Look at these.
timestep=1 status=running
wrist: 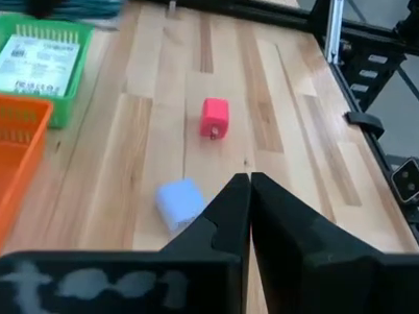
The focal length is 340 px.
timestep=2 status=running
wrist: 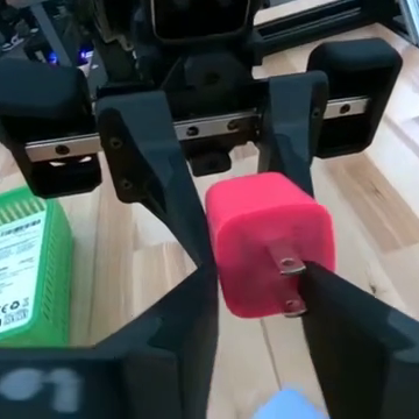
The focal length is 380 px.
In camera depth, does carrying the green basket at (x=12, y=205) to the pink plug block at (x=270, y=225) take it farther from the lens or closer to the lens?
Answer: closer
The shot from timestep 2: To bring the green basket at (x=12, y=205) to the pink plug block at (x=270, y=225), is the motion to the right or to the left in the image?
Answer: right
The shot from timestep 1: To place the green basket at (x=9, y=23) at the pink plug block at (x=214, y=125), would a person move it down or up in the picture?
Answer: down
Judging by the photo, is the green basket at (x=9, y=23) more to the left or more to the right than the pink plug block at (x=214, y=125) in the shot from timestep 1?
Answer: left
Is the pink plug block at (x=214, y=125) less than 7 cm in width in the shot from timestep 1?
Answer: yes
